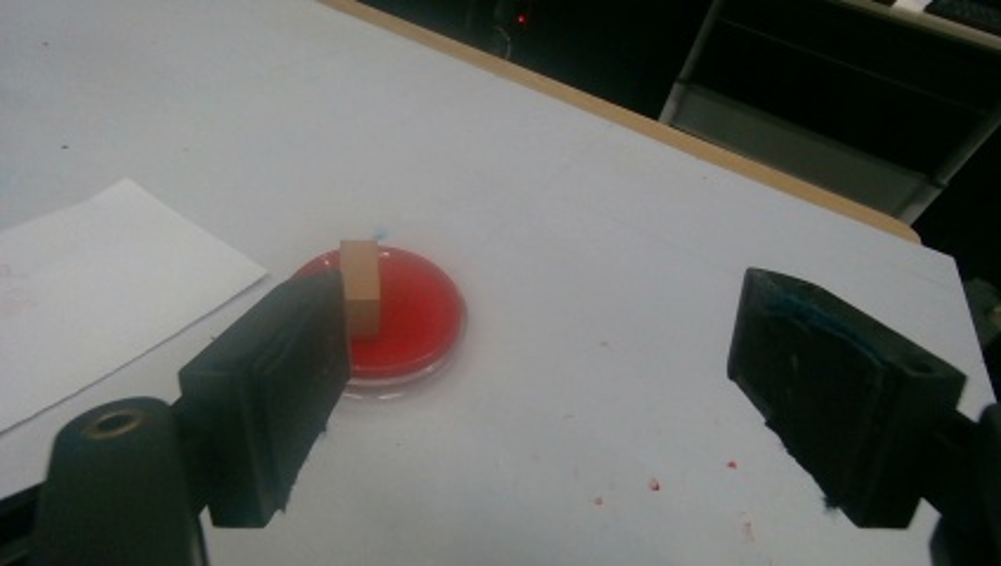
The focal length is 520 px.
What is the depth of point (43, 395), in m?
0.176
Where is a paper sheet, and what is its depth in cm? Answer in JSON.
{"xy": [116, 272], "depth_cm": 22.1}
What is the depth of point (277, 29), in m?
0.466
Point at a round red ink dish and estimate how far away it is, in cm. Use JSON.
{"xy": [397, 359], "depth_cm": 19.9}
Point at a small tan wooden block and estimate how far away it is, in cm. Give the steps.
Position in the image: (360, 251)
Edges: (360, 241), (360, 336)
Span in the image = 336 − 241 = 95 px
Physical span ≈ 3.9 cm
Depth = focal length × physical span ÷ span in the image = 520 × 3.9 ÷ 95 = 21.3 cm
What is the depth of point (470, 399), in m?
0.211
